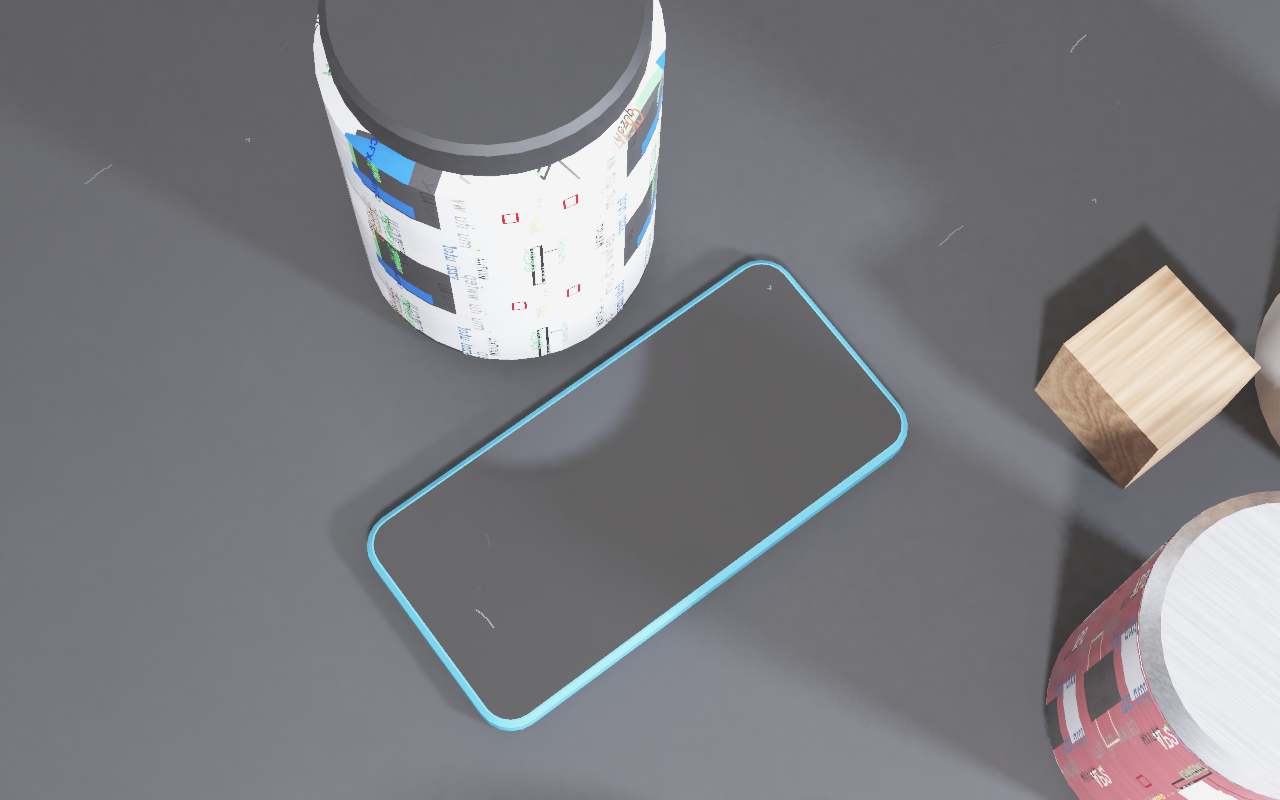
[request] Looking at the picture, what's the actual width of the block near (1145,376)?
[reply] 2.1 in
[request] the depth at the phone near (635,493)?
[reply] 22.5 in
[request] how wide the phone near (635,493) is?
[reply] 2.9 in
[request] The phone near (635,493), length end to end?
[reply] 5.9 in
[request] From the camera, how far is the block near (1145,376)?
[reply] 21.8 in
